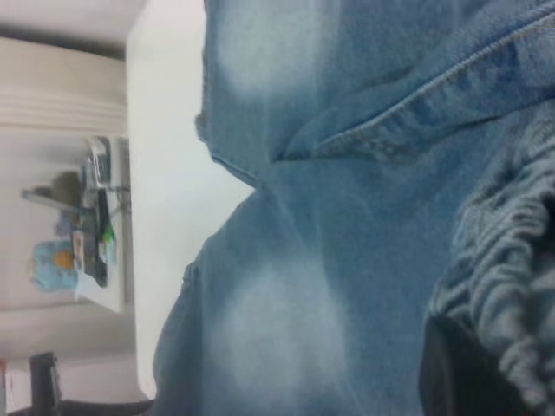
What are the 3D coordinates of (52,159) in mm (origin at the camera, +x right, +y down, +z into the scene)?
(-1007, -244, 2428)

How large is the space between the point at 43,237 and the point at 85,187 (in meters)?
0.843

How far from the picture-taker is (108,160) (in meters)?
1.827

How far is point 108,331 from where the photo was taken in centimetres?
331.7

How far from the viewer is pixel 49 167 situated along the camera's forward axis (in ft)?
8.446

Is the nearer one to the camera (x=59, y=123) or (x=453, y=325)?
(x=453, y=325)

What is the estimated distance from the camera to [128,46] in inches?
35.50

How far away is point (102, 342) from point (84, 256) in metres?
1.117

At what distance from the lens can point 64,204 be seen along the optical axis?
2469 mm

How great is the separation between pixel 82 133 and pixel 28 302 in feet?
7.929

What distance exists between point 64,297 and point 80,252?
708mm

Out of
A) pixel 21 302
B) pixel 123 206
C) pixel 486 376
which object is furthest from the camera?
pixel 21 302

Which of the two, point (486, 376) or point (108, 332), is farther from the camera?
point (108, 332)

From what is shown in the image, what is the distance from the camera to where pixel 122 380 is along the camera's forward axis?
2.961 m

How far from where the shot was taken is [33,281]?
9.169 feet

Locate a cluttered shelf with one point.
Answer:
(78, 243)

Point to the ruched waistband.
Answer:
(511, 260)

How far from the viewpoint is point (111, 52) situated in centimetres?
107.9

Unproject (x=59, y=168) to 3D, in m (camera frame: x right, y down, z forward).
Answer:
(-1.047, -0.219, 2.606)
